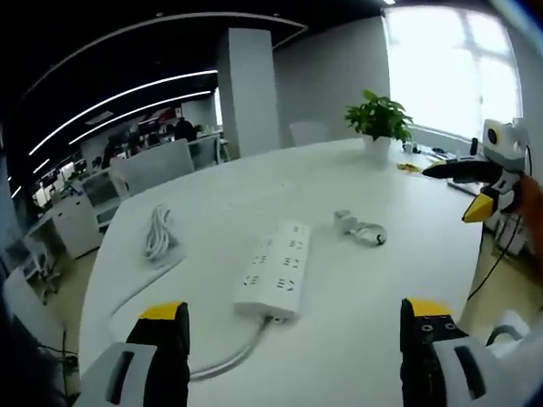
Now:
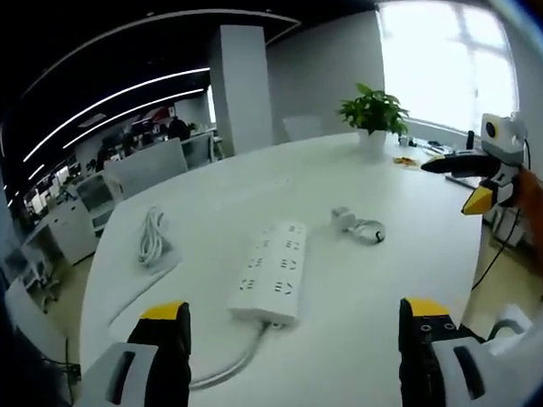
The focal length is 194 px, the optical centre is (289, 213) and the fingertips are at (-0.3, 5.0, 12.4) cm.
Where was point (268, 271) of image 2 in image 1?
[271, 268]
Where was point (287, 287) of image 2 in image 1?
[289, 283]
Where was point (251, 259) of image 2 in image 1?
[255, 257]
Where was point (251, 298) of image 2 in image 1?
[254, 293]
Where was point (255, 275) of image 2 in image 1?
[259, 271]
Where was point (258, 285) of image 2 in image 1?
[261, 281]
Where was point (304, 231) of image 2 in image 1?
[308, 232]
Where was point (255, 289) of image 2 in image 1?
[258, 285]
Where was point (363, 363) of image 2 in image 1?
[362, 360]
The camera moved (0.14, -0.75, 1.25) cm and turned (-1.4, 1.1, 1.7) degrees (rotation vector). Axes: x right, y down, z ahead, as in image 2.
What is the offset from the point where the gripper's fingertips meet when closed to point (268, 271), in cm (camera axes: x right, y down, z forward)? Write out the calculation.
Same point in image 1: (271, 268)
Lens distortion: small
With the camera's turn undone = (271, 268) rotated by (1.4, -1.1, -1.7) degrees = (269, 264)
Disparity in y = 264 - 271 = -7 px, too small to triangulate
Estimated depth ~ 26.8 cm
Right of the camera ~ -3.0 cm
Down from the camera ~ 8.2 cm
From the fingertips = (right, down, depth) - fingertips = (-3.0, 8.2, 26.8) - (-0.3, 5.0, 12.4) = (-2.7, 3.2, 14.4) cm
Between the fingers? no
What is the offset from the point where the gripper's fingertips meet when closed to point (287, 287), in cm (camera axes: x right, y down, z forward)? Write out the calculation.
Same point in image 1: (289, 283)
Lens distortion: small
With the camera's turn undone = (289, 283) rotated by (1.4, -1.1, -1.7) degrees = (287, 278)
Disparity in y = 278 - 287 = -9 px, too small to triangulate
Estimated depth ~ 24.8 cm
Right of the camera ~ -0.3 cm
Down from the camera ~ 9.9 cm
From the fingertips = (right, down, depth) - fingertips = (-0.3, 9.9, 24.8) - (-0.3, 5.0, 12.4) = (0.0, 4.9, 12.4) cm
Between the fingers? no
